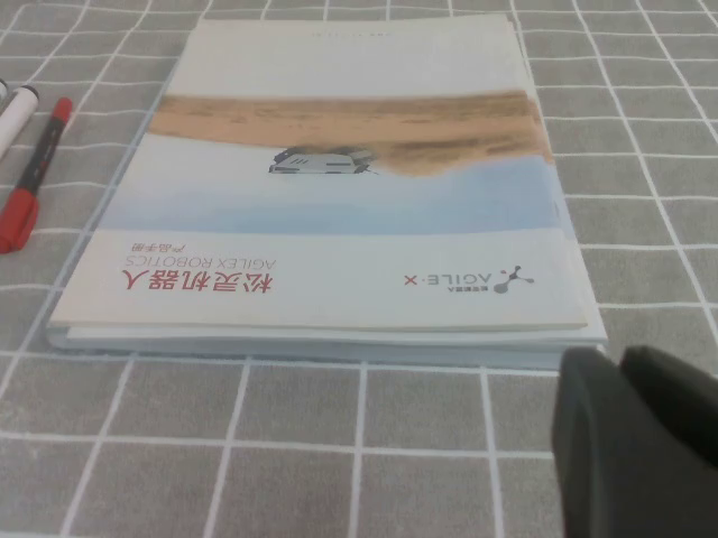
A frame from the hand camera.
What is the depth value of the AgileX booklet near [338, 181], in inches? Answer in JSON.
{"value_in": 13.3}

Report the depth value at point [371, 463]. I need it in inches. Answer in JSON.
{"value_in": 9.5}

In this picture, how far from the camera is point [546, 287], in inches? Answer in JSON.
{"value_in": 10.9}

